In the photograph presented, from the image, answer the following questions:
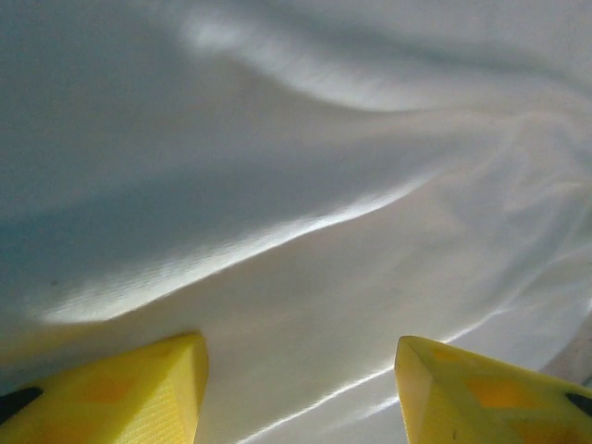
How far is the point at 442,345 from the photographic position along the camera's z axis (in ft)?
0.27

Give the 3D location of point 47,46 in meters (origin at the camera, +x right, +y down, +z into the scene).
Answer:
(-0.044, -0.031, 0.063)

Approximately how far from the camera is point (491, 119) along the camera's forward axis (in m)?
0.13

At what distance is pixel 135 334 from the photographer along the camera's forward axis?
0.09 meters

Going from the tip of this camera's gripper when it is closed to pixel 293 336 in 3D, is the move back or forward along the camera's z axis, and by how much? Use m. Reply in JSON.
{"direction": "forward", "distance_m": 0.023}

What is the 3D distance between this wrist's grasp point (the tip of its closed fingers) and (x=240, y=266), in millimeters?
28

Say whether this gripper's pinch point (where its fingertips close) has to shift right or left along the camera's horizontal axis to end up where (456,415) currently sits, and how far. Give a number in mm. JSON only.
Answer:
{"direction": "right", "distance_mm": 26}

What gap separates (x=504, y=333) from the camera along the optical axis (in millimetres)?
199

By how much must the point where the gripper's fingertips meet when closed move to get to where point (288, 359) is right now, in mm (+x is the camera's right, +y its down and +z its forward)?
(-4, 11, 26)

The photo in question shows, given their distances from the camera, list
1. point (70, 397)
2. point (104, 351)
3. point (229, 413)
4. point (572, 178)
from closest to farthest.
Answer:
point (70, 397), point (104, 351), point (229, 413), point (572, 178)

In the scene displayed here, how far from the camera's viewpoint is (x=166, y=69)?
0.07m

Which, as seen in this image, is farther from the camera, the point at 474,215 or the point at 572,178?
the point at 572,178

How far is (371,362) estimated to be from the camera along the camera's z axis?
0.14 m

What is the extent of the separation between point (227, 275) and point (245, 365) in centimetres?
3.3

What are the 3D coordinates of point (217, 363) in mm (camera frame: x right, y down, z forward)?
(-23, 41, 104)

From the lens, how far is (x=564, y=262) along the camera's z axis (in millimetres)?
212

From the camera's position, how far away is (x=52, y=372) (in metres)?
0.08

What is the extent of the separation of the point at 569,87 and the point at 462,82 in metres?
0.07

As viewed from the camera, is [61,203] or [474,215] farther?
[474,215]

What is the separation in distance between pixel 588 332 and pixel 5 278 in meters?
0.36

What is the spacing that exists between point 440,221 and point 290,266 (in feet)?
0.22

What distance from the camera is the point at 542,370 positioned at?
251 millimetres

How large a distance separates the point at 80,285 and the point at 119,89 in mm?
43

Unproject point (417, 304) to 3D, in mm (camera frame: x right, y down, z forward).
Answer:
(50, 34, 147)

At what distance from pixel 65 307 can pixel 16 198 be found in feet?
0.08

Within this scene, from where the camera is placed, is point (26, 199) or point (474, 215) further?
point (474, 215)

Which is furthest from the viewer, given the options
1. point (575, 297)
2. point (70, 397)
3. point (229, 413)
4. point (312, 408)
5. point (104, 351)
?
point (575, 297)
